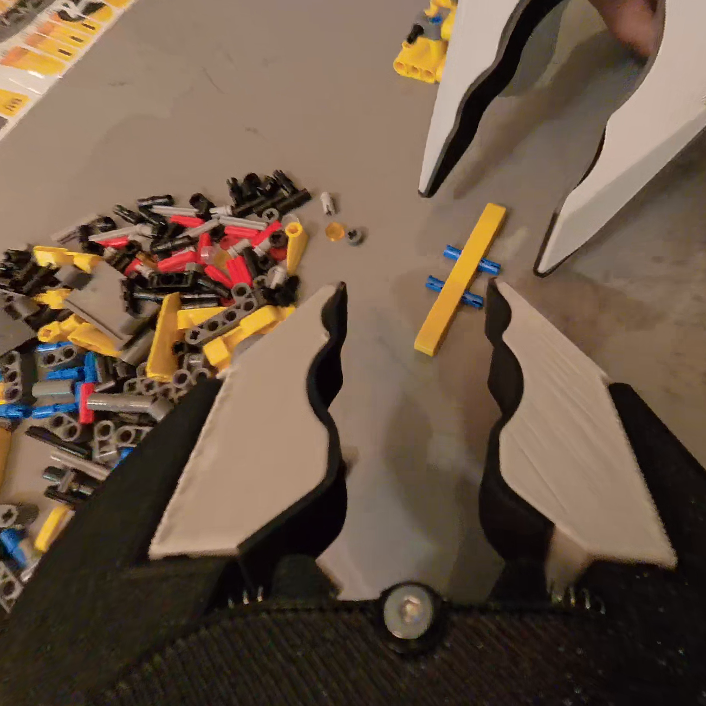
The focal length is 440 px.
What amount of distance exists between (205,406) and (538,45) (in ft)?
0.77

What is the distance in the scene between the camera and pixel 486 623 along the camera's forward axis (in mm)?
50

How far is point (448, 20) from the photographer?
7.48 inches

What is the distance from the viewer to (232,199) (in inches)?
8.52

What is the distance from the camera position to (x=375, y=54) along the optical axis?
226mm

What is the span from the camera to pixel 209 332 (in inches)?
7.32

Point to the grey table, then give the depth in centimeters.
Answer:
(245, 107), 23.4 centimeters

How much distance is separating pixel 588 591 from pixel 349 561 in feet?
0.35

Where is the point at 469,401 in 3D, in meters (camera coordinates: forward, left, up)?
(0.159, -0.045, -0.018)

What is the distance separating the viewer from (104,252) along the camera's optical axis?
0.22 meters

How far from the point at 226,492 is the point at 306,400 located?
2.3 cm

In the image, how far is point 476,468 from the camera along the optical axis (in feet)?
0.50

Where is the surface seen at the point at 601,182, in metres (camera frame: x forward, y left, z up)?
(0.121, -0.076, 0.052)

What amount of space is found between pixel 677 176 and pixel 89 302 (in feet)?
0.84

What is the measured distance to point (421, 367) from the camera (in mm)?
168

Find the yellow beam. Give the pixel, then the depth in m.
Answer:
[460, 278], 0.168 m
